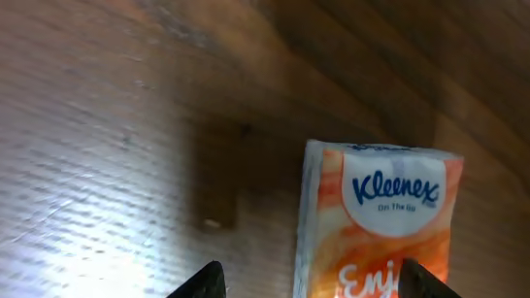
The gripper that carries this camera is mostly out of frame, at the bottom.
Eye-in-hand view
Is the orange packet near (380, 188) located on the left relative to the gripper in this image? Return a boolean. False
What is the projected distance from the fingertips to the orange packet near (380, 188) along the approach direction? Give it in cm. 1.4
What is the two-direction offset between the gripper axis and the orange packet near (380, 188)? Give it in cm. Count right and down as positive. (2.2, -2.7)
